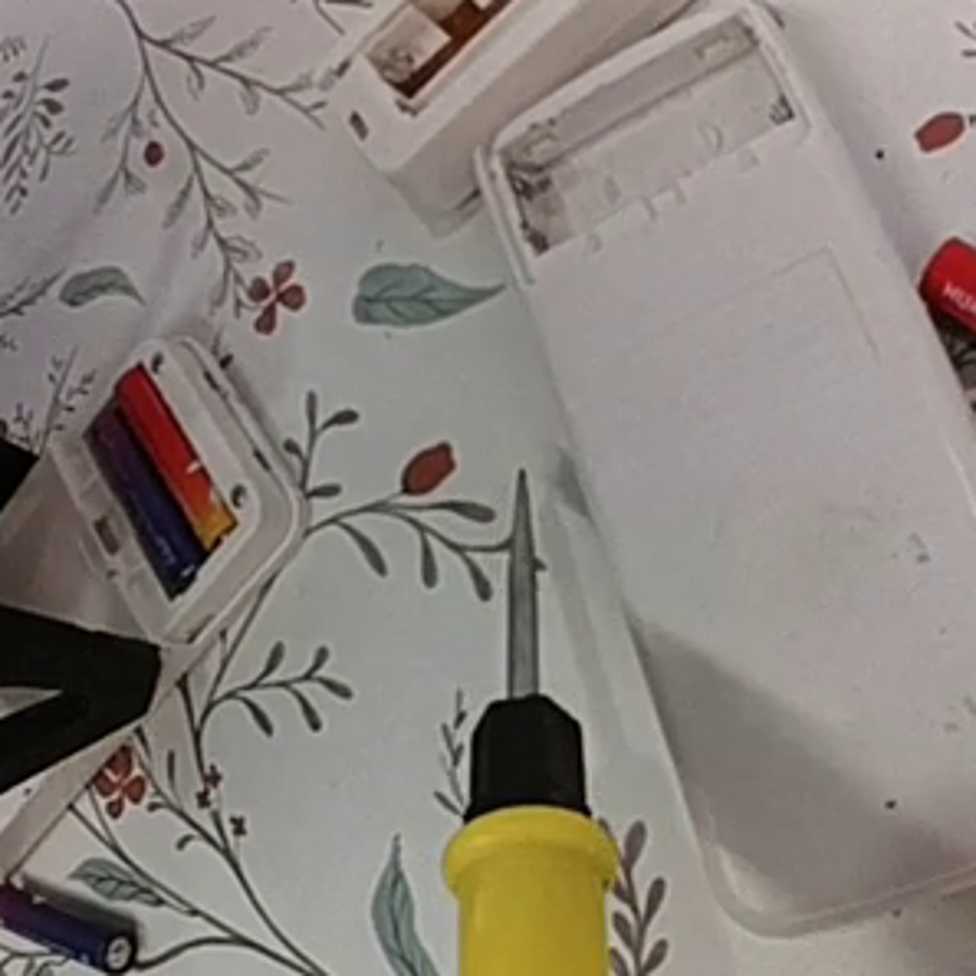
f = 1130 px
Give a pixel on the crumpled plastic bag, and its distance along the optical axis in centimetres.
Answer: Can't see any crumpled plastic bag.
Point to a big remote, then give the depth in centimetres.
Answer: (823,514), 13.8 cm
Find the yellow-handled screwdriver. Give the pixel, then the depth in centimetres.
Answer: (534,974), 9.9 cm
